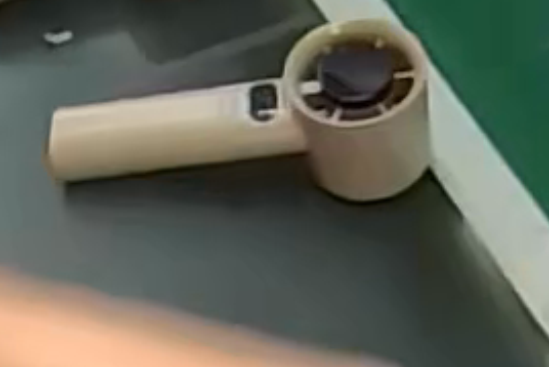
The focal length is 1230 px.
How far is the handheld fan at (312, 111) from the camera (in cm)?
51.9
